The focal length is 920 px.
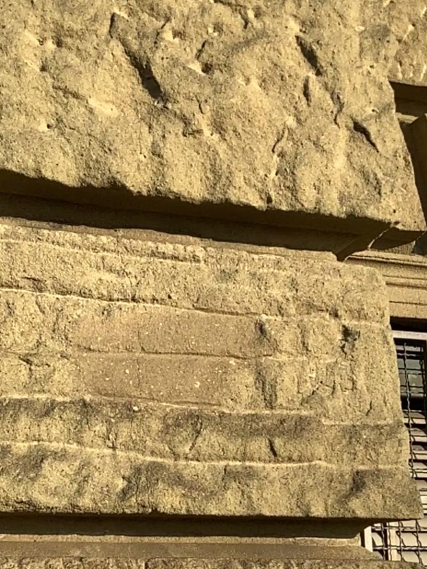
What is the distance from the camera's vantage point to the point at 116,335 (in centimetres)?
139

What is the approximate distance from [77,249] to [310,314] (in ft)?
1.31

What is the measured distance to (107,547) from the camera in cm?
131

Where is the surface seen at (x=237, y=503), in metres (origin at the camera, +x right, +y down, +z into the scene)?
(0.04, 0.33, 1.34)

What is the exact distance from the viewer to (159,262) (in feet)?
4.79

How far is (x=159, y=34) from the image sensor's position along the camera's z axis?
5.09ft

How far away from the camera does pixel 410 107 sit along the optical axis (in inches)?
86.6

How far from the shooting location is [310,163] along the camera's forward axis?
1.59 meters

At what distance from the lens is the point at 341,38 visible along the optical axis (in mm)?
1702

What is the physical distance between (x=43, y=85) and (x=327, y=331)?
0.60 meters

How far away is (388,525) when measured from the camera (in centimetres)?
154

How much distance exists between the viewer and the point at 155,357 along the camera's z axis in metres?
1.40

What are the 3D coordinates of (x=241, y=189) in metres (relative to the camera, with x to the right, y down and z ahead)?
(0.05, -0.15, 1.54)

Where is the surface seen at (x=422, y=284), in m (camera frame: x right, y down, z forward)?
(0.48, 0.00, 2.14)
